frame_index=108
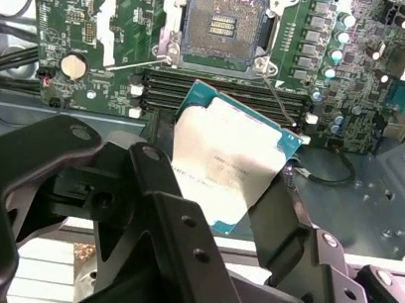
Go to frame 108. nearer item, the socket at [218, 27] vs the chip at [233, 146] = The chip
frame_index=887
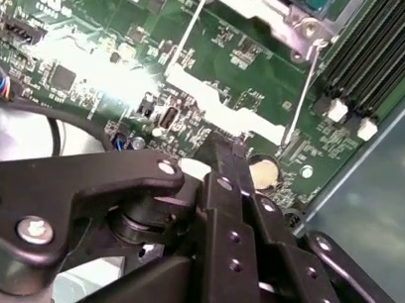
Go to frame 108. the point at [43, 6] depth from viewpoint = 303 mm
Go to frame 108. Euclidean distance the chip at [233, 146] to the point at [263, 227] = 32 mm
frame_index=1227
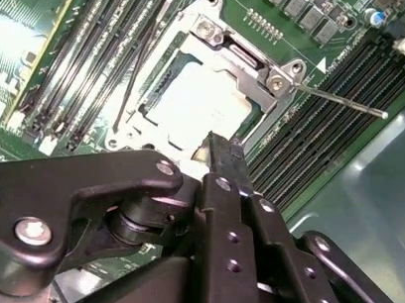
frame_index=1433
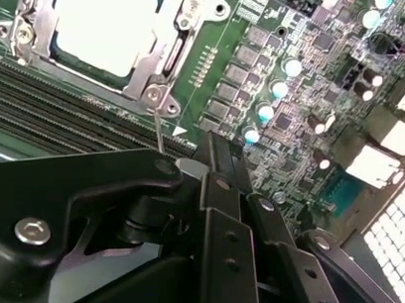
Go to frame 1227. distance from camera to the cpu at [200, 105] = 210 mm
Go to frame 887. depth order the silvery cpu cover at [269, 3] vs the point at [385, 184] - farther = The point at [385, 184]
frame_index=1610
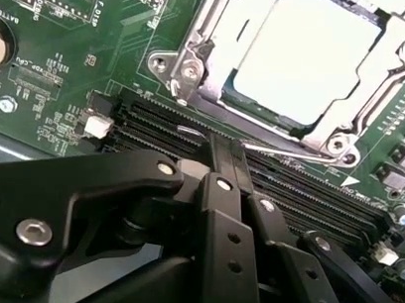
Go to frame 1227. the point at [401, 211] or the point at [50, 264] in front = The point at [50, 264]
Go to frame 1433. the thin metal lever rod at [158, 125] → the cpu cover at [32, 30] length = 78 mm
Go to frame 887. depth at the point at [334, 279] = 108 mm
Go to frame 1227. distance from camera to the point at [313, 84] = 216 mm
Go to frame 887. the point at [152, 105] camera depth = 217 mm
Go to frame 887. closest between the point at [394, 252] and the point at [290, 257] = The point at [290, 257]
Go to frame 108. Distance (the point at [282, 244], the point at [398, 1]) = 251 mm
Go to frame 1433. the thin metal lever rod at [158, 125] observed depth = 217 mm
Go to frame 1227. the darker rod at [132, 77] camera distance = 209 mm
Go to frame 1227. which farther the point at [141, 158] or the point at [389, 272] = The point at [389, 272]
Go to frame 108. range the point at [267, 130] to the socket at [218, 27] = 186 mm
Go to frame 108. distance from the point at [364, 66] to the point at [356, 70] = 6 mm
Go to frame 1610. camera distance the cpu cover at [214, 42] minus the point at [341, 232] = -48 mm
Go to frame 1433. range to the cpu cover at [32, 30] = 193 mm
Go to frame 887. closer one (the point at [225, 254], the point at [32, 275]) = The point at [32, 275]
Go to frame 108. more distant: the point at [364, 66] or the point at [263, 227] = The point at [364, 66]
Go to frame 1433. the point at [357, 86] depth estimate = 205 mm
